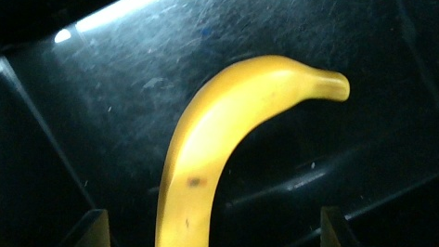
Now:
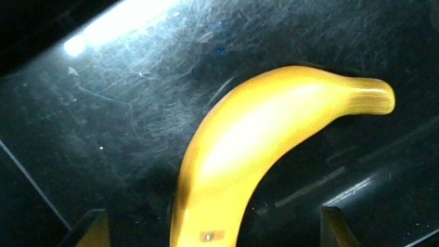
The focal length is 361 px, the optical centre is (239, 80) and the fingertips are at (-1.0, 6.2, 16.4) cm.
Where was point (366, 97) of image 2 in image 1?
[327, 85]
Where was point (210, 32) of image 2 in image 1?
[210, 22]
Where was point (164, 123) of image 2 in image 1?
[165, 93]
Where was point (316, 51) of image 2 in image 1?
[293, 47]
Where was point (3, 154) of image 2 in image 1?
[25, 107]
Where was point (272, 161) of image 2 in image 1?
[249, 128]
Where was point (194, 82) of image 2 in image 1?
[193, 61]
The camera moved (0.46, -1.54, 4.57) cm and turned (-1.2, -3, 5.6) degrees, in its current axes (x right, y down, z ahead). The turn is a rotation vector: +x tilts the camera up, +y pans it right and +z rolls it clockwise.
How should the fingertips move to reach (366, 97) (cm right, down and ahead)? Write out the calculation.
In image 1: (327, 85)
Lens distortion: small
Without the rotation = (327, 85) rotated by (1.2, 3, -5.6) degrees = (347, 68)
Shift in y = 68 − 97 = -29 px
Pixels from centre = 68 − 80 = -12 px
Depth = (focal length × move down − pixels from centre × move ahead) ÷ shift = (361 × (-1.54) − (-12) × 4.57) ÷ (-29) = (-555.94 − (-54.84)) ÷ (-29) = -501.1 ÷ (-29) = 17.3 cm
Right of the camera = (x − centre x) × depth ÷ focal length = (366 − 239) × 17.3 ÷ 361 = 6.1 cm
Down from the camera = (y − centre y) × depth ÷ focal length = (97 − 80) × 17.3 ÷ 361 = 0.8 cm
From the fingertips = (right, down, depth) − fingertips = (6.1, 0.8, 17.3) − (-1.0, 6.2, 16.4) = (7.1, -5.4, 0.9) cm
If I closed now, would that point be between the fingertips? no
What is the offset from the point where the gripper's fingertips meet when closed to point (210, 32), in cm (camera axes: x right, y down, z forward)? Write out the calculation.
In image 1: (210, 22)
Lens distortion: small
Without the rotation = (210, 22) rotated by (1.2, 3, -5.6) degrees = (223, 17)
Shift in y = 17 − 32 = -15 px
Pixels from centre = 17 − 80 = -63 px
Depth = (focal length × move down − pixels from centre × move ahead) ÷ shift = (361 × (-1.54) − (-63) × 4.57) ÷ (-15) = (-555.94 − (-287.91)) ÷ (-15) = -268.03 ÷ (-15) = 17.9 cm
Right of the camera = (x − centre x) × depth ÷ focal length = (210 − 239) × 17.9 ÷ 361 = -1.4 cm
Down from the camera = (y − centre y) × depth ÷ focal length = (32 − 80) × 17.9 ÷ 361 = -2.4 cm
From the fingertips = (right, down, depth) − fingertips = (-1.4, -2.4, 17.9) − (-1.0, 6.2, 16.4) = (-0.4, -8.6, 1.5) cm
If I closed now, would that point be between the fingertips? no
